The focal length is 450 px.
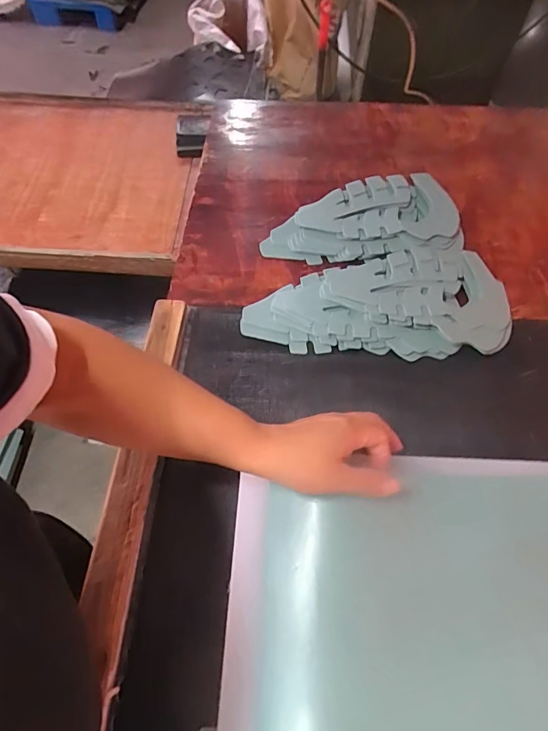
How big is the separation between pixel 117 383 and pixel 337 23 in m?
2.15

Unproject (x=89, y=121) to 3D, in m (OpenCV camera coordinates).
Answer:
(-0.433, -0.570, 1.043)

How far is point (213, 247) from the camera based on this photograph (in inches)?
22.15

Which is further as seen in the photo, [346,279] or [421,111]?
[421,111]

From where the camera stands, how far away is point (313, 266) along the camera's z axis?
54.5 cm

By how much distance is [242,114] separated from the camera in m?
0.70

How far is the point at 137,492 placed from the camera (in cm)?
38.7

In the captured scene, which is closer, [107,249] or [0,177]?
[107,249]

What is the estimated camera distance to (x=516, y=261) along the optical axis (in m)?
0.54

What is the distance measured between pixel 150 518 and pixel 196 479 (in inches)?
2.00

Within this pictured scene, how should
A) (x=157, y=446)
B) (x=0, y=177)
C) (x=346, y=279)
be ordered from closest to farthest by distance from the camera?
(x=157, y=446) → (x=346, y=279) → (x=0, y=177)

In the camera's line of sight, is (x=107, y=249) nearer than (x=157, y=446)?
No

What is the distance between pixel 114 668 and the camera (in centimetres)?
33.5

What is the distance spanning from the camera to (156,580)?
37.7 centimetres

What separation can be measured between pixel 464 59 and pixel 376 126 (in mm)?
1173

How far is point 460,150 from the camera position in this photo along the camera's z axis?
0.65 metres

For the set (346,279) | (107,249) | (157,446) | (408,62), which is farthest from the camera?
(408,62)

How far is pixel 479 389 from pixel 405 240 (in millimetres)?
201

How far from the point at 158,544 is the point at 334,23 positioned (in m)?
2.19

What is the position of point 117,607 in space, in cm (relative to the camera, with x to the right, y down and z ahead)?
(-12.2, 18.8, 34.6)

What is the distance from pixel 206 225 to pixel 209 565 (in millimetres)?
408

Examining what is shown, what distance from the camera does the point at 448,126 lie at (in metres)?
0.67

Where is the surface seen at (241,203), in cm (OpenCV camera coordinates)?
(-4.4, -21.8, 60.2)
